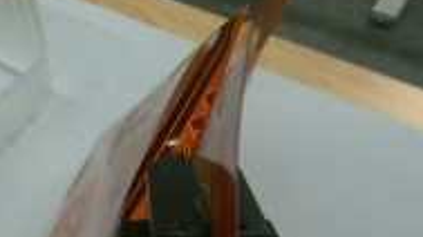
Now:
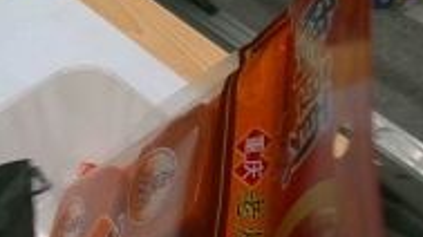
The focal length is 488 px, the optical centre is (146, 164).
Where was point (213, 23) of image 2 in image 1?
hidden
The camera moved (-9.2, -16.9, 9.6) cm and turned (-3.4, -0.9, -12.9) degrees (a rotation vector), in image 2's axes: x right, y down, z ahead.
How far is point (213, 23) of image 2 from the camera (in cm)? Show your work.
Match in image 1: hidden, so can't triangulate
Estimated depth ≈ 136.3 cm
